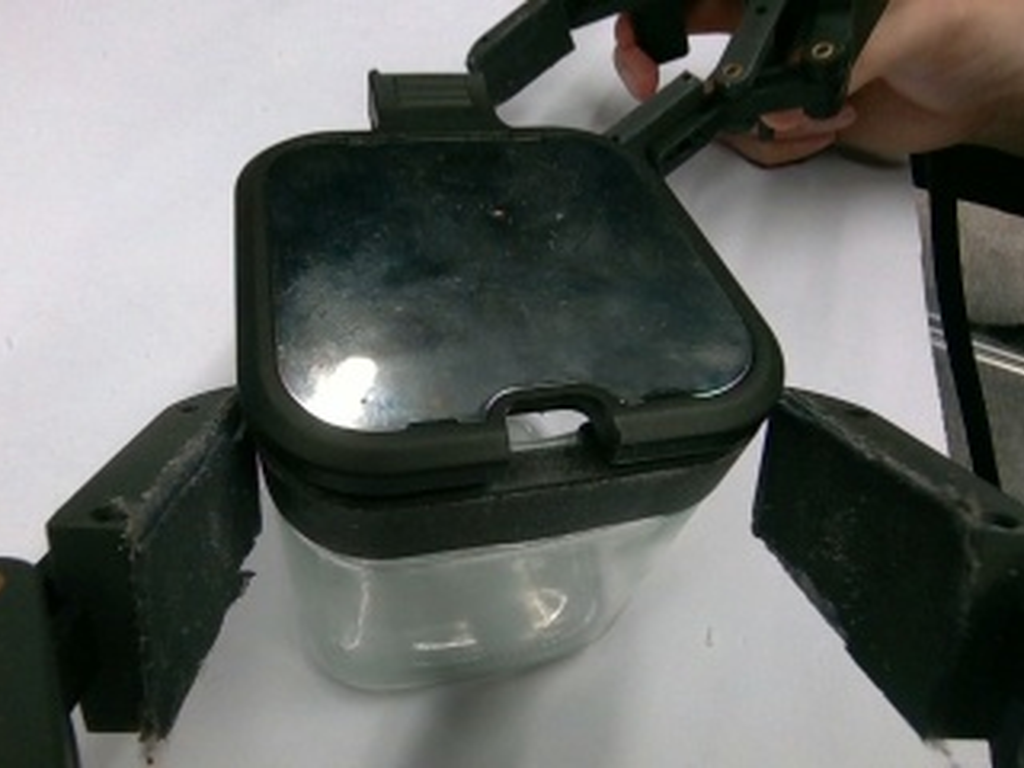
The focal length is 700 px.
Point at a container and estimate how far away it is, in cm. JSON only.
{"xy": [488, 292], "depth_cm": 10.3}
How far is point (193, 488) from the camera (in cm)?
7.7
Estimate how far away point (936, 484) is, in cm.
7.1
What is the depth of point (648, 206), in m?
0.120
